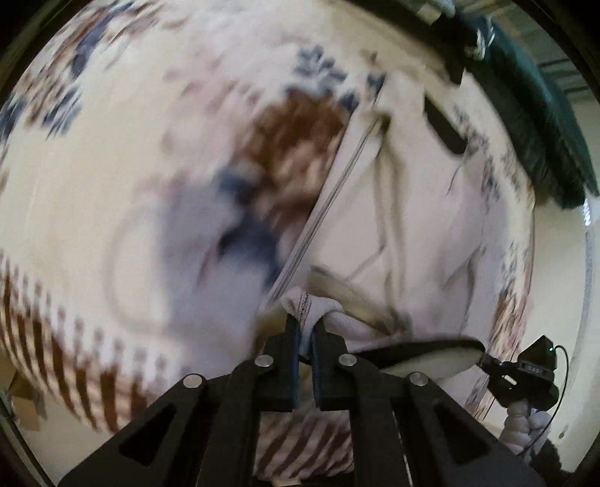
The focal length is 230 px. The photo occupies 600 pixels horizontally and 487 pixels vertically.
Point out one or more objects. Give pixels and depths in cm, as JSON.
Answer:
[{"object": "pale garment", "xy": [413, 224], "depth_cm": 23.5}, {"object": "floral blanket", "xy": [131, 131], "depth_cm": 12.5}]

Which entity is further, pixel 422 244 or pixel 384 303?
pixel 422 244

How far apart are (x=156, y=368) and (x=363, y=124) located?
30.5 centimetres

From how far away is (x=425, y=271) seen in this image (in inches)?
9.58

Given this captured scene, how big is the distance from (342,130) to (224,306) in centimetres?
19.9

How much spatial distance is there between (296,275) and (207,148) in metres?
0.125

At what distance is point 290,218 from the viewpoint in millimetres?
186

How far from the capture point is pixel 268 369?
6.9cm

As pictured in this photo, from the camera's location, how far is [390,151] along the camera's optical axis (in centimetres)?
22.9

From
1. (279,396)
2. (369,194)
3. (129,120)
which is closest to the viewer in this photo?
(279,396)

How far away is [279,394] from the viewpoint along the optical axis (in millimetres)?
61

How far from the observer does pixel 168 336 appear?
0.147 m

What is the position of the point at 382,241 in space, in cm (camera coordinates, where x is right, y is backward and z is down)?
(7.9, -21.4, -1.0)

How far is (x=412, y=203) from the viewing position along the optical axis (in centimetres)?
23.8

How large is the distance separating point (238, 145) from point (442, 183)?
10.92 inches

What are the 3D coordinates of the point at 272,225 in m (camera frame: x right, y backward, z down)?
(-0.024, -0.180, -0.021)

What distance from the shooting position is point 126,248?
0.132m

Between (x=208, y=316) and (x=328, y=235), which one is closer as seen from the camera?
(x=208, y=316)
